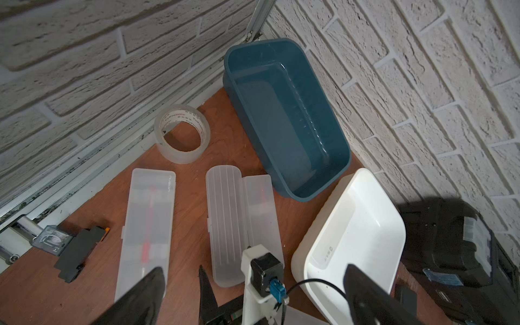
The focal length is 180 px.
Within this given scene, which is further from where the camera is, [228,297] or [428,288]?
[428,288]

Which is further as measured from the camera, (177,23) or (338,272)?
(338,272)

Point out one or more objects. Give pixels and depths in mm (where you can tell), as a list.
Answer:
- clear tape roll (183, 136)
- teal storage box (282, 118): 500 mm

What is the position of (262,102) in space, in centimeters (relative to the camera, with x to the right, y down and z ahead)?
(1.7, -16.1, 48.1)

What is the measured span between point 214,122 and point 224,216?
195 mm

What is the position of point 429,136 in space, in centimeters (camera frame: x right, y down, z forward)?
(46.8, -8.0, 49.0)

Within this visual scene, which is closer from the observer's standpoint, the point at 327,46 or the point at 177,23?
the point at 177,23

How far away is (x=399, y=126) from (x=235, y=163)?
47.8 cm

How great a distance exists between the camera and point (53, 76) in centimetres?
20.2

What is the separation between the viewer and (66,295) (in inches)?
10.38

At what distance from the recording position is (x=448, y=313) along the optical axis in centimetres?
63.4

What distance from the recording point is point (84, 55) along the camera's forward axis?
213 mm

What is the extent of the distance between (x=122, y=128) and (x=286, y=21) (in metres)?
0.48

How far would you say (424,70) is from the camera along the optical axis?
0.41m

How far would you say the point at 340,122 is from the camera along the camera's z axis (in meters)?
0.61

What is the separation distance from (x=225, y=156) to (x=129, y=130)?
0.19 m

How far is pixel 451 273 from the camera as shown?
0.48 metres

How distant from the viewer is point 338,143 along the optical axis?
0.51 metres
